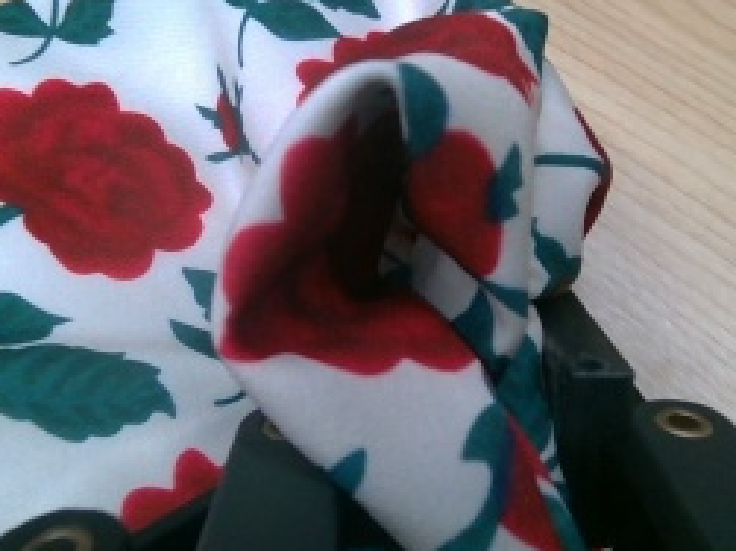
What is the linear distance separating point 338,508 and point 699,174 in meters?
0.099

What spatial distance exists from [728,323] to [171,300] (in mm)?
95

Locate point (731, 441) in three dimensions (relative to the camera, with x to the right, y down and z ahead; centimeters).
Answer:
(3.8, 1.7, 6.5)

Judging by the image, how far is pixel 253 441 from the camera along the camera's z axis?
0.073m

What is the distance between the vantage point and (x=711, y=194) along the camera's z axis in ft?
0.391

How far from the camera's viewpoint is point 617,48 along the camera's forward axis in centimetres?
13.7

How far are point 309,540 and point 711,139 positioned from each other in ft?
0.367

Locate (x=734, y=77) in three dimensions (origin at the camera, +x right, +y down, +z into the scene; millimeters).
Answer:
(76, -41, 129)

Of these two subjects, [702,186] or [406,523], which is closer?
[406,523]

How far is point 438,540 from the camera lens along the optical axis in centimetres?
6.3

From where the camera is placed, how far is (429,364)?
69 millimetres

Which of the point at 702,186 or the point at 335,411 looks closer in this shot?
the point at 335,411

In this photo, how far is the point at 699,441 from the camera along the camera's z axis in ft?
0.215

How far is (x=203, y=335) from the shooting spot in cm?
9.9

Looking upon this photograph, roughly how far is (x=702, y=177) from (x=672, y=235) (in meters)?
0.015

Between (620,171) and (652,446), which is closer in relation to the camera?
(652,446)

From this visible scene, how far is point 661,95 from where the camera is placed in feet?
0.428

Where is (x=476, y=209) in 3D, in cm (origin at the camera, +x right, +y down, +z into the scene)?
(1.2, -0.7, 7.1)

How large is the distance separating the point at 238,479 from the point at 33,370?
0.048 metres

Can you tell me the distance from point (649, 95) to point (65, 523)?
12.7cm

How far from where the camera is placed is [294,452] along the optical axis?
0.071 m
